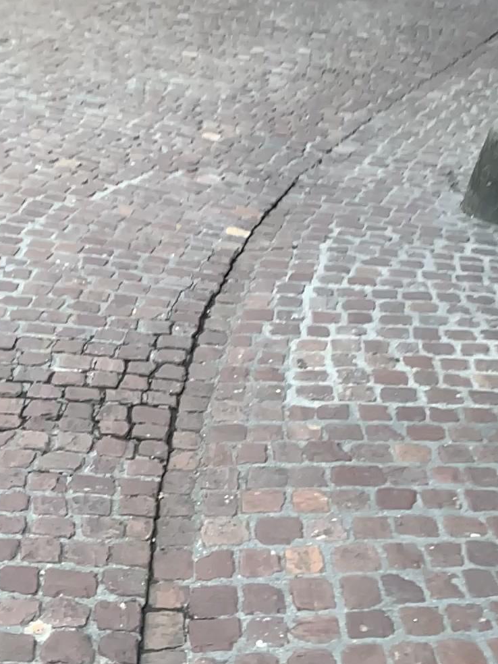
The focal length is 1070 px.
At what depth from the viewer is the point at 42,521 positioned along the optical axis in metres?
2.44

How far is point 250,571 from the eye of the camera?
7.60 ft

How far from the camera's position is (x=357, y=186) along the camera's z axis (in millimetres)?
4872

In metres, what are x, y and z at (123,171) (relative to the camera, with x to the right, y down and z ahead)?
(-0.55, -0.71, 4.79)

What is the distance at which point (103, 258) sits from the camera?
392 centimetres

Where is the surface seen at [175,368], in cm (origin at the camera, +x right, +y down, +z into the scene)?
(-22, 11, 317)

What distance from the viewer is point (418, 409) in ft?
9.72

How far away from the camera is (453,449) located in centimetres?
277

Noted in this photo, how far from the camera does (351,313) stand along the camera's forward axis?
3575mm

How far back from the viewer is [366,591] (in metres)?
2.25

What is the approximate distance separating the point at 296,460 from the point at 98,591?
0.69 meters

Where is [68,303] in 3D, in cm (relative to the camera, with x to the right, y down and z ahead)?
(-59, -9, 354)

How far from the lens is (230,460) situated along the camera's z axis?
2722mm
